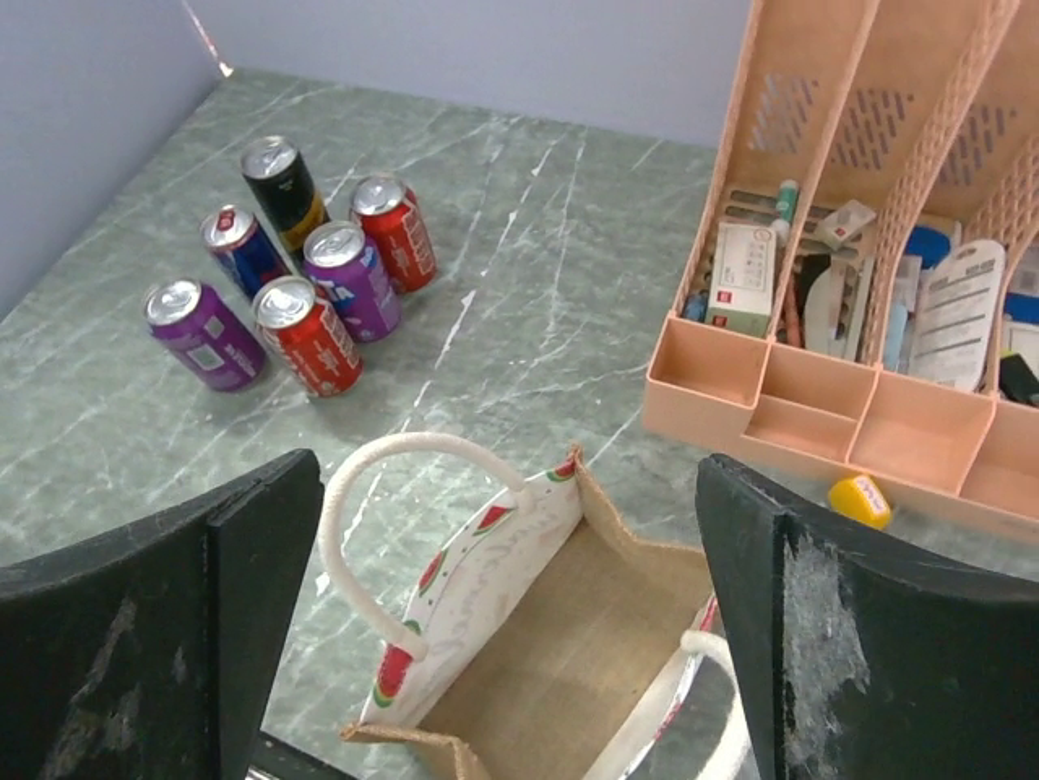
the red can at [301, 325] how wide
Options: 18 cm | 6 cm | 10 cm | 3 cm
6 cm

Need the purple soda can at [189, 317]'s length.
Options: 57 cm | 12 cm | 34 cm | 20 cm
12 cm

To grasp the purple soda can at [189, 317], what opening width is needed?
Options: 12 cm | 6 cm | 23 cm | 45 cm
6 cm

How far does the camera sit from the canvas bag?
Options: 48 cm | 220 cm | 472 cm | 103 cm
48 cm

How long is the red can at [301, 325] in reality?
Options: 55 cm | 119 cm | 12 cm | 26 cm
12 cm

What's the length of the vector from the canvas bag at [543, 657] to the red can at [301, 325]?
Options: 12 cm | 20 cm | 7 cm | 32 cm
32 cm

